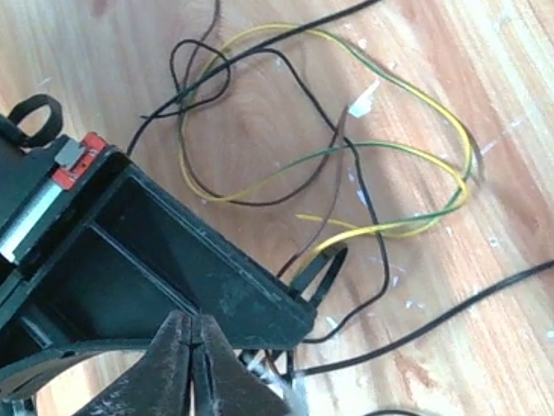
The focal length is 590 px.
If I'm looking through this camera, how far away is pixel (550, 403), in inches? 8.8
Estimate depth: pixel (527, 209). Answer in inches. 9.4
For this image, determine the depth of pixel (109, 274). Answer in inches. 7.4
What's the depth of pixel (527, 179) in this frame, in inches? 9.5
